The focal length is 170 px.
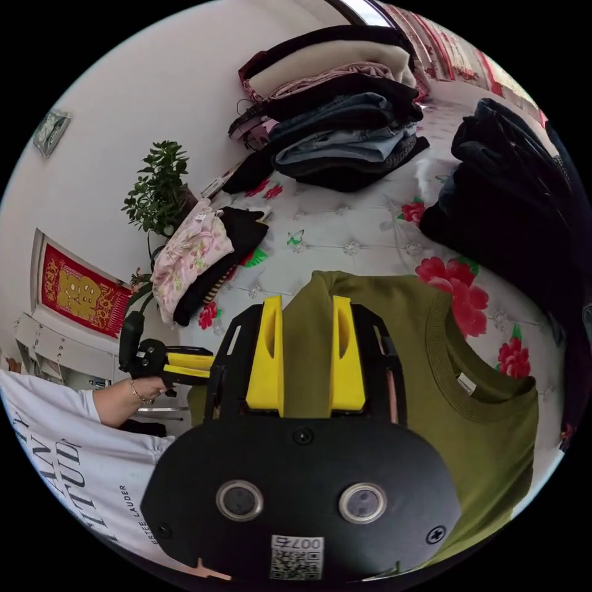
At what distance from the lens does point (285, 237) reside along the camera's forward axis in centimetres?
44.7

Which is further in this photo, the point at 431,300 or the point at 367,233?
the point at 367,233

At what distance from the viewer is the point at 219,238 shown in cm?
40.5

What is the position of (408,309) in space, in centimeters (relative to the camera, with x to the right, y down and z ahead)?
(17.0, 1.1, 22.6)

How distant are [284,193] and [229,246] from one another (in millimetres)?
316

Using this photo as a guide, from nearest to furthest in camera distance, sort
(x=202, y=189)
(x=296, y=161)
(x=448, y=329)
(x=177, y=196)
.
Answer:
(x=448, y=329), (x=296, y=161), (x=177, y=196), (x=202, y=189)

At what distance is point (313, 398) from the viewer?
8.62 inches

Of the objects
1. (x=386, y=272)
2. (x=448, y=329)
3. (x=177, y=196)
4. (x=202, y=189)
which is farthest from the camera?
(x=202, y=189)

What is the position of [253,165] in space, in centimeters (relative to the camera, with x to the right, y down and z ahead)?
(-20.6, -68.6, 69.9)

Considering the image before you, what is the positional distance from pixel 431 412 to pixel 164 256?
62.1 centimetres

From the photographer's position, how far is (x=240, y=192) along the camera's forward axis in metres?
0.792

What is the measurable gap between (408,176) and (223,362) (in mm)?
581

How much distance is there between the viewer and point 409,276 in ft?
0.793

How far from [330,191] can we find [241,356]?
533 millimetres

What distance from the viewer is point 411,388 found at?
0.596 ft

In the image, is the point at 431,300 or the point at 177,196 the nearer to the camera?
the point at 431,300

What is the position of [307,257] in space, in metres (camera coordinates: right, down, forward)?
(0.030, -0.102, 0.383)

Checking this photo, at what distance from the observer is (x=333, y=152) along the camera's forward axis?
0.304 metres

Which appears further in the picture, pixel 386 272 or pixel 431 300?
pixel 386 272

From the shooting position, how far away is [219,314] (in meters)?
0.453

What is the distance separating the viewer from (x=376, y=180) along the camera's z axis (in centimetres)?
38.1

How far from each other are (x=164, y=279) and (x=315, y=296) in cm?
43.3

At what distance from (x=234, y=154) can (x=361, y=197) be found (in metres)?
1.078
